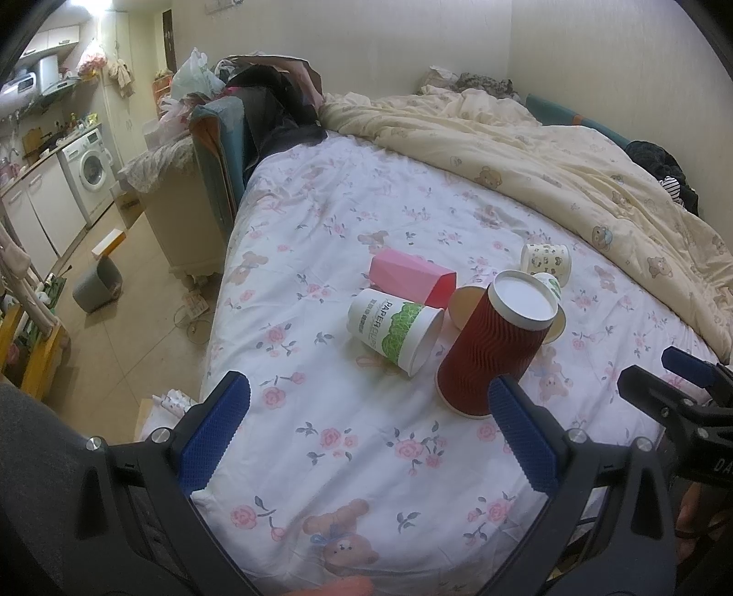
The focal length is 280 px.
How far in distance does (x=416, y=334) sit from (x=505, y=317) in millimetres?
82

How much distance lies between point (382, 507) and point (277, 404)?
128mm

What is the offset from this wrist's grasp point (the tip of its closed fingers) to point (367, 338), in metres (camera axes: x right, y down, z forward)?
(-0.001, 0.007, 0.140)

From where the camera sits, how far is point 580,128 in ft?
2.222

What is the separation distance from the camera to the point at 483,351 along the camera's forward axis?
0.208 meters

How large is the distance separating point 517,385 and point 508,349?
111 millimetres

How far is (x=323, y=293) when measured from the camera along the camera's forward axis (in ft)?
1.164

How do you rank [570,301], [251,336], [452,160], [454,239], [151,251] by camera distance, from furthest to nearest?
[151,251], [452,160], [454,239], [570,301], [251,336]

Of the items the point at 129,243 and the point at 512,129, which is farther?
the point at 129,243

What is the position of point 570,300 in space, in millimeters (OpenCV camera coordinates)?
(314, 10, 356)

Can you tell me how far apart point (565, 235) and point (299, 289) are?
0.506m

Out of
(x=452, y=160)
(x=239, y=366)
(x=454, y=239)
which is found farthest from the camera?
(x=452, y=160)

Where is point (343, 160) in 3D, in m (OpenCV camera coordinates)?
(-0.062, -0.334, 0.649)

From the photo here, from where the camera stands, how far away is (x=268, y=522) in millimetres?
151

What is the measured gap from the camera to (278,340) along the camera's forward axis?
0.942 ft

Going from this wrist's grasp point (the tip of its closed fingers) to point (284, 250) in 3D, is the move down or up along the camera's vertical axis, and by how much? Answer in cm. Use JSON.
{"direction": "up", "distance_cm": 9.8}

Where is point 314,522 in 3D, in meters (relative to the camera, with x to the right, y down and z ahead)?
(-0.041, 0.173, 0.160)

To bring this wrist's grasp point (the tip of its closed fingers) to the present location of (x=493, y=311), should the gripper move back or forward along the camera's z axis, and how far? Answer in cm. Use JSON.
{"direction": "forward", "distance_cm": 6.3}

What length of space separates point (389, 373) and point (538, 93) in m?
1.787

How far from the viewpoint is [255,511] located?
0.509 feet

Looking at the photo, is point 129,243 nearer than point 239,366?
No

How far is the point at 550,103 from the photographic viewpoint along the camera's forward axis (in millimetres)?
1010

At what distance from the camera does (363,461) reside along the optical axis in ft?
0.679

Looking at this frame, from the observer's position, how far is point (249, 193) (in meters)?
0.519

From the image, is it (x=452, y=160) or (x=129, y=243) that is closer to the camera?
(x=452, y=160)

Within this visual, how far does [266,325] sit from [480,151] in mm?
607

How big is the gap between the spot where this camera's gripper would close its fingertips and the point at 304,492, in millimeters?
138
